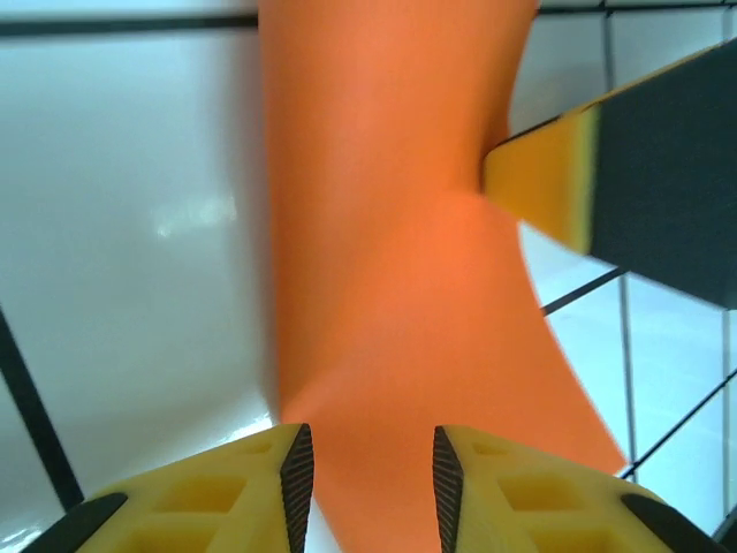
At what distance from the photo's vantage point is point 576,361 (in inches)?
7.09

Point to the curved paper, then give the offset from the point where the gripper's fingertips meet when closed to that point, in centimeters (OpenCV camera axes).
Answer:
(392, 265), offset (0.6, -3.8, 3.2)

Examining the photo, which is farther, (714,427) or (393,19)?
(714,427)

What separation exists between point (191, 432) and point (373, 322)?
0.053m

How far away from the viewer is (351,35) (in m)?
0.111

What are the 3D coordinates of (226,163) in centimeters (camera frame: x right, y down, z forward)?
(-3.1, -2.6, 10.0)

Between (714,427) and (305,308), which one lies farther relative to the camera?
(714,427)

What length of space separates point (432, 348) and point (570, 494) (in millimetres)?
74

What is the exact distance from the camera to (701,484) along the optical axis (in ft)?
0.861

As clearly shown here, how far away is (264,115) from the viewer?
10.3 cm

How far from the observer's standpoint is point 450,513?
0.078m

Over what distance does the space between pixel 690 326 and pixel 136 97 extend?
262mm

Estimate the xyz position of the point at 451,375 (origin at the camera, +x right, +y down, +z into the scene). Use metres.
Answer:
(0.027, 0.030, 0.144)

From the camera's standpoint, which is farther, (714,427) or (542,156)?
(714,427)

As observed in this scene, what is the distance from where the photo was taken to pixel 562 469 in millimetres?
69

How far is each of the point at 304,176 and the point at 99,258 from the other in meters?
0.048

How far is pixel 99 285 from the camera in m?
0.090

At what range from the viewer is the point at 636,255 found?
106 mm
